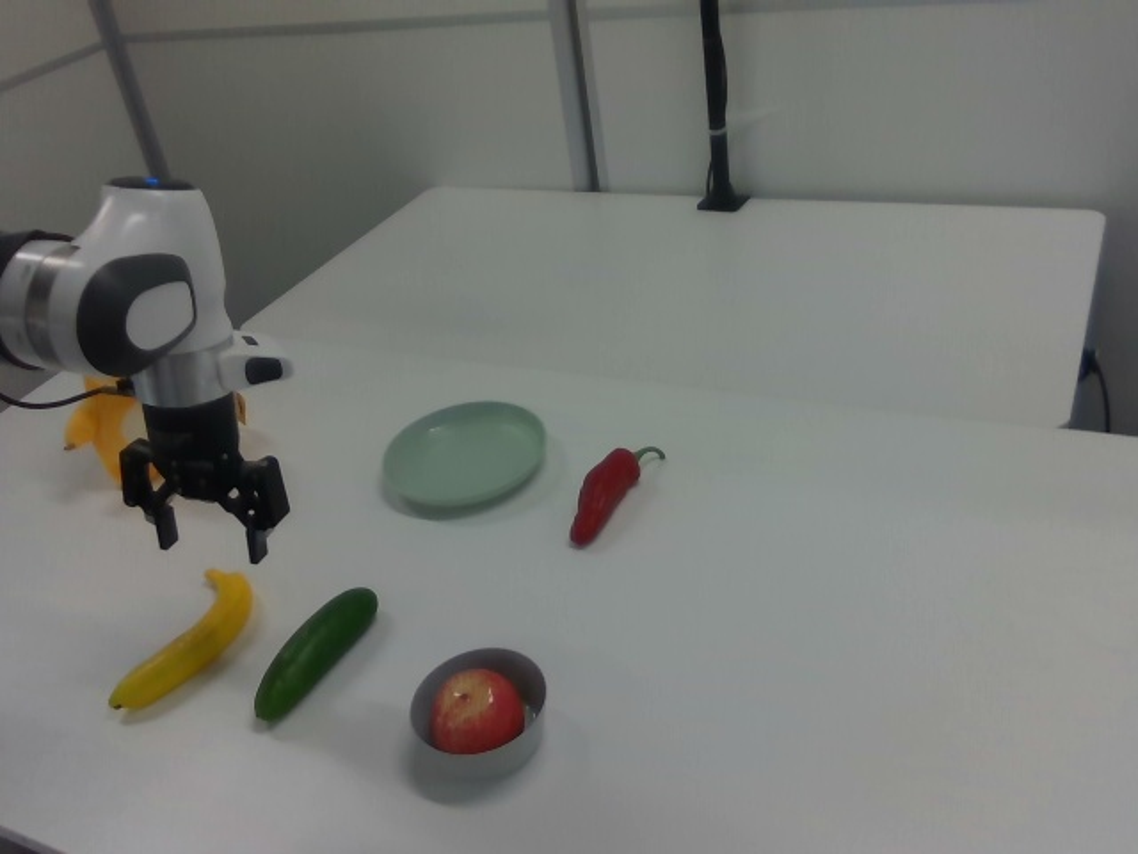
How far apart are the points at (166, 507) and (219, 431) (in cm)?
12.7
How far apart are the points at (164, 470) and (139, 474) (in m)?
0.031
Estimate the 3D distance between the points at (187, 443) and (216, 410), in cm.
3.7
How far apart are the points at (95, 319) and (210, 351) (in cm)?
13.2
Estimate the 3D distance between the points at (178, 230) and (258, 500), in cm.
24.8
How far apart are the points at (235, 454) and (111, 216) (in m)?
0.237
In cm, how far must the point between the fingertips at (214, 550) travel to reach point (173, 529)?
4.6
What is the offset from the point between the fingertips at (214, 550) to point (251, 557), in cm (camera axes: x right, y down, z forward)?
4.2, 0.4, -2.3
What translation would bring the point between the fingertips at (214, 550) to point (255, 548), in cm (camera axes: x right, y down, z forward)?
4.6, -0.5, -2.6
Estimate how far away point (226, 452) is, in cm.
93.9
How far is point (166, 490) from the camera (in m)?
0.966
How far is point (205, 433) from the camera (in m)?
0.918
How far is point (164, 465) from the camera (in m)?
0.962
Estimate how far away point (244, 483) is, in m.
0.978
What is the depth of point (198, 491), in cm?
96.5
